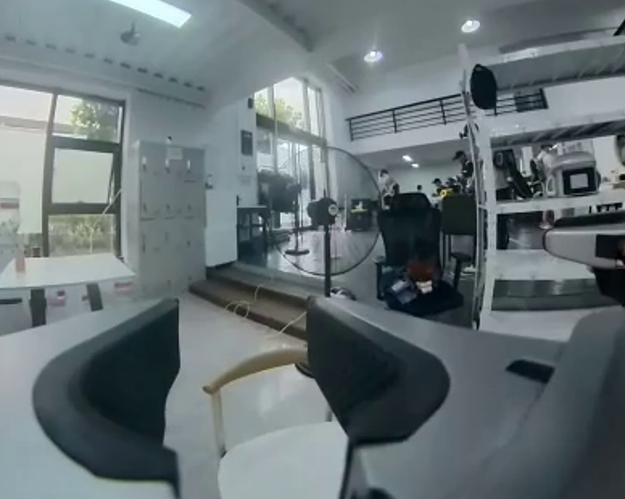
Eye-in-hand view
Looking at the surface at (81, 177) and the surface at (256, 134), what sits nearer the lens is the surface at (81, 177).
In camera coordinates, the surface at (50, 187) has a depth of 178 cm.
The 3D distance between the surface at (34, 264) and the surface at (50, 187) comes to 183 cm.
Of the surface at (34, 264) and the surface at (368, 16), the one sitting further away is the surface at (368, 16).
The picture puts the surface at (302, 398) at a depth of 145 cm.
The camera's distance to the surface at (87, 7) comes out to 82 cm.
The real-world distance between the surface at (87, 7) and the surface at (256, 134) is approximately 390 cm.
